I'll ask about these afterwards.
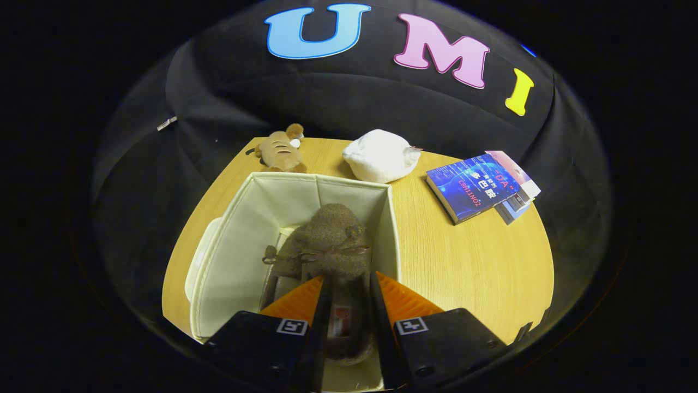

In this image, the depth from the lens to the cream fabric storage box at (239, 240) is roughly eighteen centimetres.
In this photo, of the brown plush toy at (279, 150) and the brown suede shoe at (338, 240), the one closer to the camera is the brown suede shoe.
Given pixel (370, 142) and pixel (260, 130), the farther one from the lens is pixel (260, 130).
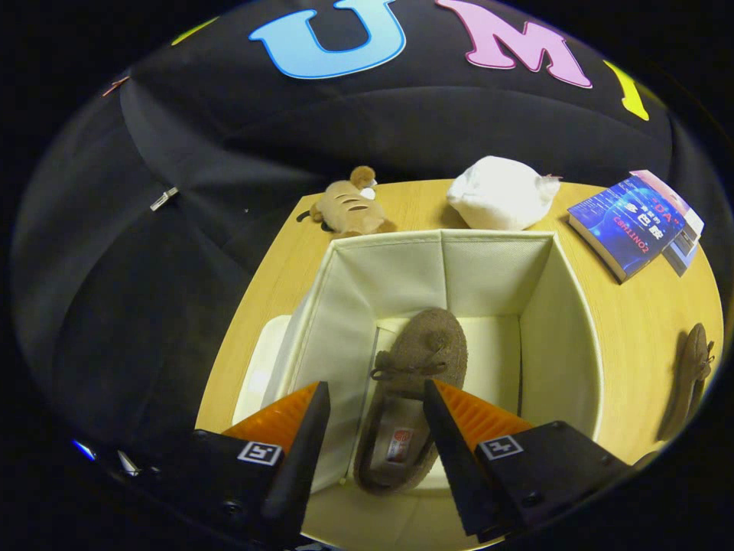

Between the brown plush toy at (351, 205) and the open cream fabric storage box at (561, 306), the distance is thirty-six centimetres.
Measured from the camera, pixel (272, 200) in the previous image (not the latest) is twenty-five centimetres away.
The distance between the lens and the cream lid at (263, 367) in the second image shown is thirty centimetres.
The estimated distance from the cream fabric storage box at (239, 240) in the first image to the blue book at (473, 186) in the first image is fifty centimetres.
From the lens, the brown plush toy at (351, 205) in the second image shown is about forty-one centimetres away.
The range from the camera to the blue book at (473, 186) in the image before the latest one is thirty-eight centimetres.
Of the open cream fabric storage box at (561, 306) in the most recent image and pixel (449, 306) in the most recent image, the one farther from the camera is pixel (449, 306) in the most recent image.
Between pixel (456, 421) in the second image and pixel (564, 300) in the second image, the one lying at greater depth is pixel (564, 300) in the second image.
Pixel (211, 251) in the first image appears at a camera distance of thirteen centimetres.
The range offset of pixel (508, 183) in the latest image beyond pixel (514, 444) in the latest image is twenty-three centimetres.
